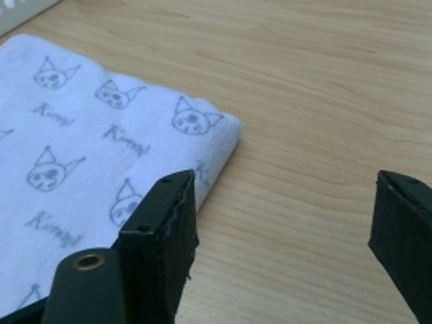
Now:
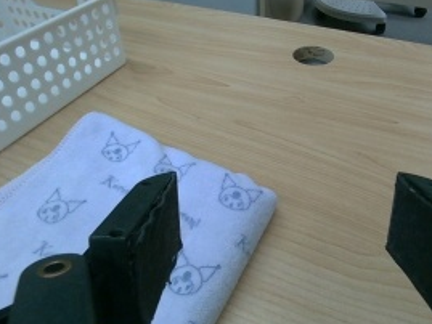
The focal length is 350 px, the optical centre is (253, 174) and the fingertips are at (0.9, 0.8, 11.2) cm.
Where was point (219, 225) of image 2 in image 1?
[172, 151]
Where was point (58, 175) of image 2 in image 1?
out of view
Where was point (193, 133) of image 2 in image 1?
[148, 65]
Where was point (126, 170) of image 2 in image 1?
[63, 97]
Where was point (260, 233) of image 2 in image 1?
[222, 163]
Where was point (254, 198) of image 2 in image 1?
[213, 122]
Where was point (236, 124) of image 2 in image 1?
[197, 55]
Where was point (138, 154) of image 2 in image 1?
[78, 80]
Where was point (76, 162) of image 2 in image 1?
[1, 89]
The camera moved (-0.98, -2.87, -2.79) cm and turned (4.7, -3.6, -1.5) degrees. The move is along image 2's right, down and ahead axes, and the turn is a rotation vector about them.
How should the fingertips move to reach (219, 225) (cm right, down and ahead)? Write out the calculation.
In image 1: (172, 151)
Lens distortion: small
With the camera's turn undone = (172, 151) rotated by (-4.7, 3.6, 1.5) degrees = (195, 178)
Parallax in y = 178 - 225 = -47 px
Pixels from centre = 178 - 174 = 4 px
Depth = (focal length × move down - pixels from centre × move ahead) / parallax = (350 × (-2.87) - 4 × (-2.79)) / (-47) = (-1004.5 - (-11.16)) / (-47) = -993.34 / (-47) = 21.1 cm
Right of the camera = (x - centre x) × depth / focal length = (219 - 253) × 21.1 / 350 = -2.0 cm
Down from the camera = (y - centre y) × depth / focal length = (225 - 174) × 21.1 / 350 = 3.1 cm
Offset = (right, down, depth) - fingertips = (-2.0, 3.1, 21.1) - (0.9, 0.8, 11.2) = (-2.9, 2.3, 9.9) cm
Is that point where the fingertips would close? no
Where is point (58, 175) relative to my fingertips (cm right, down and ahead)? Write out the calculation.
In image 1: out of view, so can't triangulate
Depth by eye ≈ 24.2 cm
Right of the camera = (x - centre x) × depth / focal length = (58 - 253) × 24.2 / 350 = -13.5 cm
Down from the camera = (y - centre y) × depth / focal length = (175 - 174) × 24.2 / 350 = 0.1 cm
Offset = (right, down, depth) - fingertips = (-13.5, 0.1, 24.2) - (0.9, 0.8, 11.2) = (-14.4, -0.7, 13.0) cm
Is that point where the fingertips would close? no
